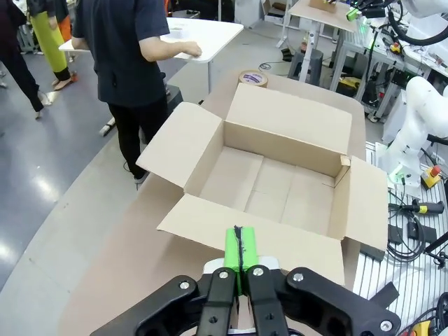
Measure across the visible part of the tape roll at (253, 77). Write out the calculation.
True size: about 10.9 cm
Edges: (239, 75), (268, 80)
Size in pixels = sqrt((268 - 239)^2 + (80 - 75)^2) = 29 px
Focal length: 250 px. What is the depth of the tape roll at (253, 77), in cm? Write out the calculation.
Distance from the camera = focal length * true size / size in pixels = 250 * 10.9 / 29 = 94.0 cm
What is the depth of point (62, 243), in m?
1.40
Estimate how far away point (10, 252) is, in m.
1.31
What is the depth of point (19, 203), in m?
1.57
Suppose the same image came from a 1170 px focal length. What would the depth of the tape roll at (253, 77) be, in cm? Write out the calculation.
Distance from the camera = focal length * true size / size in pixels = 1170 * 10.9 / 29 = 439.8 cm
